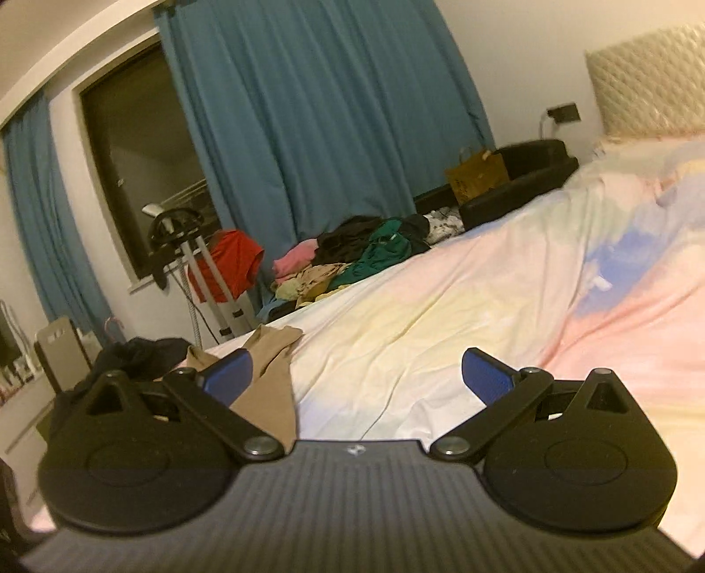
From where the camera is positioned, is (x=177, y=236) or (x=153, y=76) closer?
(x=177, y=236)

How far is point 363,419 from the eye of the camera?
1.251ft

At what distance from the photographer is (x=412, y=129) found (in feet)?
5.605

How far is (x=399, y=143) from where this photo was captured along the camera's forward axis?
170.7 centimetres

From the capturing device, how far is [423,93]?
5.504 ft

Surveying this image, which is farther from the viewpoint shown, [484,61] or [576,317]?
[484,61]

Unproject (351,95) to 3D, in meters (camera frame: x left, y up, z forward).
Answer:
(0.028, 0.955, 1.609)

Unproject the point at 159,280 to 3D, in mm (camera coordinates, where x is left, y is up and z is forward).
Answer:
(1131, -58, 1639)

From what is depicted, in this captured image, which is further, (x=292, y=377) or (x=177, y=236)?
(x=177, y=236)

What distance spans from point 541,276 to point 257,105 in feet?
5.256

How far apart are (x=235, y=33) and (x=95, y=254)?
1539 mm

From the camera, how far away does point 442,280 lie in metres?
0.624

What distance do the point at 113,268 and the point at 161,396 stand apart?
81.38 inches

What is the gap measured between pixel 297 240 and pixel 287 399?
1.270 m

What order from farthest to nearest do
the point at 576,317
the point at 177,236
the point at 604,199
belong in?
the point at 177,236 > the point at 604,199 > the point at 576,317

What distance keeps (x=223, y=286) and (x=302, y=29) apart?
145.6 centimetres

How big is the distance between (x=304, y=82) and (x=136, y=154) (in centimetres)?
113.5

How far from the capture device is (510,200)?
1.113 metres

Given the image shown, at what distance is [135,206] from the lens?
1.673 meters

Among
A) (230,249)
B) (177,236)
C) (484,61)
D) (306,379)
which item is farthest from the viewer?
(484,61)

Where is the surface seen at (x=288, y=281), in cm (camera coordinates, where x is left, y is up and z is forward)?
(30.9, -4.7, 146.3)

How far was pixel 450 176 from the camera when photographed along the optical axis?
5.194ft

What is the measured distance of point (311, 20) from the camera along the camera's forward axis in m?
1.454
